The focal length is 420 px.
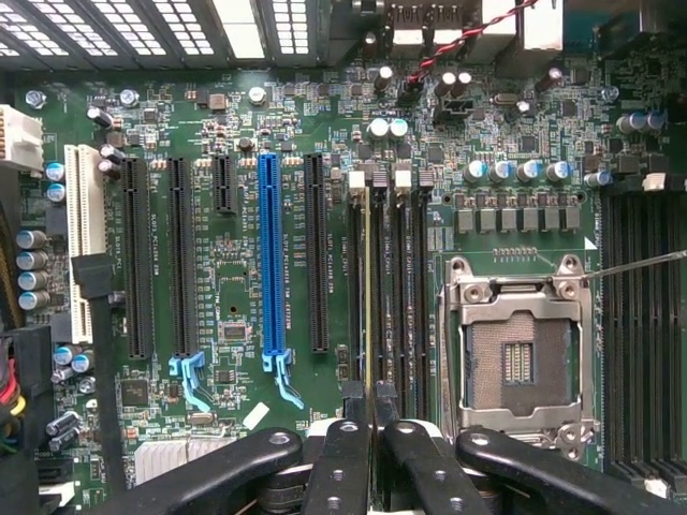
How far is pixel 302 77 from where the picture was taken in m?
0.201

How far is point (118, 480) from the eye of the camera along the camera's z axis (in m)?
0.197

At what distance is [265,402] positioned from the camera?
203 millimetres

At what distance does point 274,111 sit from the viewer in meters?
0.201

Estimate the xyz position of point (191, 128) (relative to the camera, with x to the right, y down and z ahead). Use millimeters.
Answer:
(-71, -64, 199)

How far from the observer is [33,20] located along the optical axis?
15.6cm

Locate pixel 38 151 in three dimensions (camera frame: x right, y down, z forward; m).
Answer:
(-0.139, -0.051, 0.190)

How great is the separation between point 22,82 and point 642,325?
1.053ft

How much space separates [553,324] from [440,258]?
6.5 cm

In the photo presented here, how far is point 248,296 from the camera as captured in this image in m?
0.202

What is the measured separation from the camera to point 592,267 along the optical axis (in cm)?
21.0

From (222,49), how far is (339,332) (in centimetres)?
13.8

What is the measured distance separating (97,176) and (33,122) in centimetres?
3.7

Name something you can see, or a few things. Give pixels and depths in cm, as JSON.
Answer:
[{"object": "motherboard", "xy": [242, 267], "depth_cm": 20.1}, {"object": "empty processor socket", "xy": [515, 359], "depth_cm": 20.6}]

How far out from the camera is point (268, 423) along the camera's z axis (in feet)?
0.667
